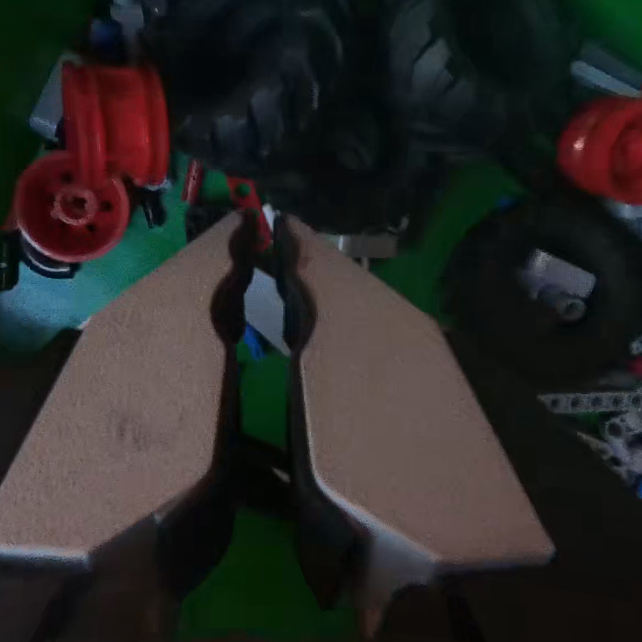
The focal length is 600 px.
[request] the depth at the point at (x=516, y=497)?
[reply] 7.5 centimeters
[request] Need the closer of the point at (x=225, y=19) and the point at (x=369, y=404) to the camera.
[reply] the point at (x=369, y=404)
[request] Say the depth of the point at (x=459, y=439).
[reply] 8.1 centimeters
[request] Along the viewing direction, how far away is the point at (x=364, y=411)?
[reply] 8.3 centimeters
[request] Please determine how far apart the point at (x=136, y=536) and the point at (x=516, y=497) are.
[reply] 4.4 centimeters
[request] How much distance separates the camera from the point at (x=136, y=536)?
[reply] 6.7 centimeters
[request] Work out how far the point at (x=452, y=360) is from the camera's viewpoint.
[reply] 9.3 centimeters
[request] Kindly provide the distance between the point at (x=452, y=360) and the point at (x=225, y=19).
[reply] 10.9 centimeters
